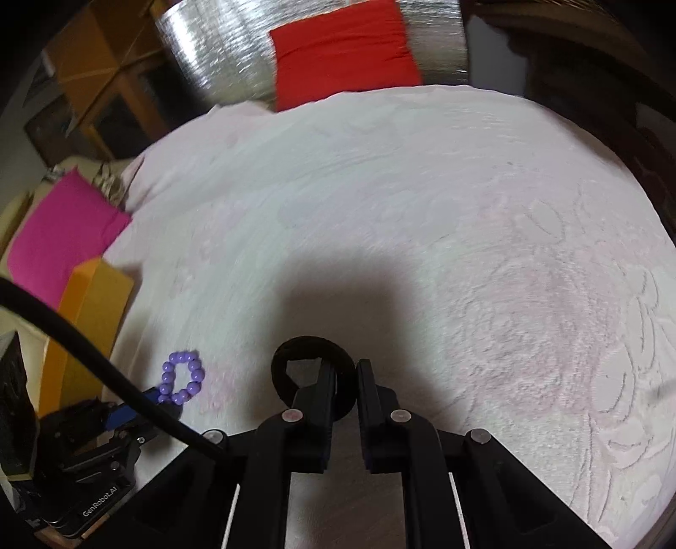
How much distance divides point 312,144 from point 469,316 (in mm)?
298

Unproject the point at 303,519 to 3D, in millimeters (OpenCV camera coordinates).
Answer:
(-21, 124, 105)

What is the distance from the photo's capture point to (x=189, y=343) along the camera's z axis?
188mm

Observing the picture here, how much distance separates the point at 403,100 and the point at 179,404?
0.525m

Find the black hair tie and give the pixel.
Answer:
[296, 354]

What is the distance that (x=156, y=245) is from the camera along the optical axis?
30.2 centimetres

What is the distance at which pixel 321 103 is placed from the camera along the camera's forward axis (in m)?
0.419

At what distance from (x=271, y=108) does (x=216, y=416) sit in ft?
2.413

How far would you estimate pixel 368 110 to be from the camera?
0.347 metres

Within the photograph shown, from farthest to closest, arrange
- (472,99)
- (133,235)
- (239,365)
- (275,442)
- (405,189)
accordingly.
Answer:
1. (133,235)
2. (472,99)
3. (405,189)
4. (239,365)
5. (275,442)

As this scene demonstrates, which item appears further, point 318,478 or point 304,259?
point 304,259

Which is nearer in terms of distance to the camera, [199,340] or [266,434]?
[266,434]

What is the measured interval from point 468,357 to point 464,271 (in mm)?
59

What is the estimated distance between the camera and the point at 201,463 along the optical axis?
0.053 m

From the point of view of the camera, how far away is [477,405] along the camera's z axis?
0.117 m

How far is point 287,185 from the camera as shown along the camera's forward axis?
0.261m

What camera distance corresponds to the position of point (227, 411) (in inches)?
5.87

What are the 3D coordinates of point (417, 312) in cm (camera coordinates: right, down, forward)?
(4.6, 0.9, 15.4)
